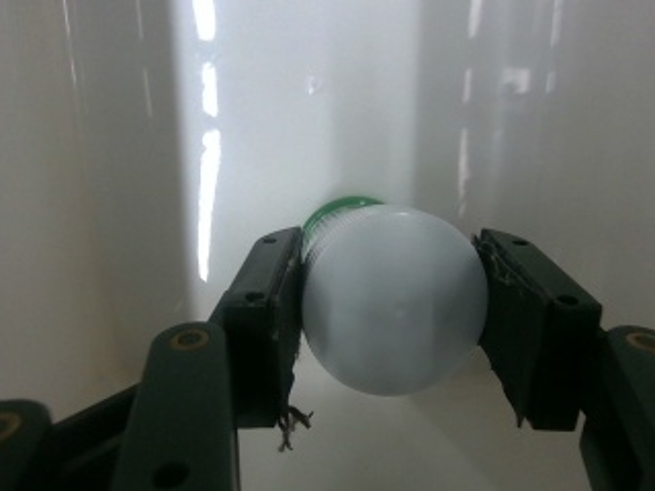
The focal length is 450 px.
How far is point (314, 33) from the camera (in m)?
0.143
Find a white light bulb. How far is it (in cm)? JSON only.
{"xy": [394, 301], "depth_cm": 8.8}
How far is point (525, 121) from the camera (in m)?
0.152
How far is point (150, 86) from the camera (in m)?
0.146
